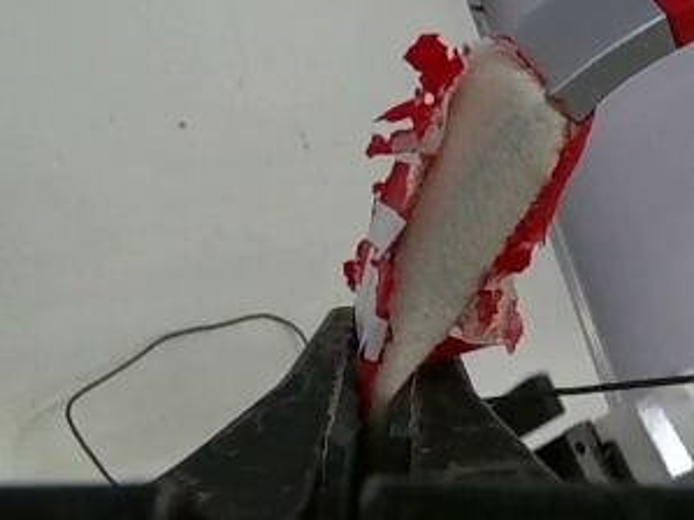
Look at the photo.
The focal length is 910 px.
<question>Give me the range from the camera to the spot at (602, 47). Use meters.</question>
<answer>0.095 m</answer>
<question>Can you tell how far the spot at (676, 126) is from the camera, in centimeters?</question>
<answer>87.8 cm</answer>
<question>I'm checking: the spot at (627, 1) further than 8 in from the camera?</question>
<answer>no</answer>
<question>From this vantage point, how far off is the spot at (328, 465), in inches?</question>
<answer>3.5 in</answer>
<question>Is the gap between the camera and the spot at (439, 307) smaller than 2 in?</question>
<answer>no</answer>
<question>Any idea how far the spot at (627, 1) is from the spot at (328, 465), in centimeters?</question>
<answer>5.8 cm</answer>
